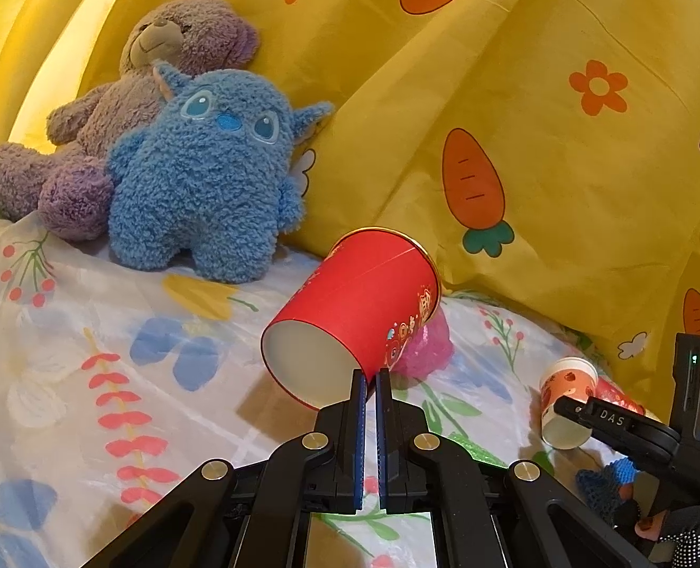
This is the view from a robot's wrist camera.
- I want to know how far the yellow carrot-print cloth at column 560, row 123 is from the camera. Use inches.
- From the viewpoint of this photo, the yellow carrot-print cloth at column 560, row 123 is 11.6 inches away.
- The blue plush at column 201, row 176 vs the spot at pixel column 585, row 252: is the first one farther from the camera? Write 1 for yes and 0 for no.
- 0
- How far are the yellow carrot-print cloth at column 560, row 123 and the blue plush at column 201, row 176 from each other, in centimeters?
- The distance separating the yellow carrot-print cloth at column 560, row 123 and the blue plush at column 201, row 176 is roughly 39.6 centimeters.
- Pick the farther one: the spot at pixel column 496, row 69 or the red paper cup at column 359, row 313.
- Of the spot at pixel column 496, row 69 and the red paper cup at column 359, row 313, the one with the larger depth is the spot at pixel column 496, row 69.
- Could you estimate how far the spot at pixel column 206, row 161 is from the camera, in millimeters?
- The camera sees the spot at pixel column 206, row 161 at a depth of 231 millimeters.
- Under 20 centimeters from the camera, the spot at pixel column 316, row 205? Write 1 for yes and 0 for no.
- 0
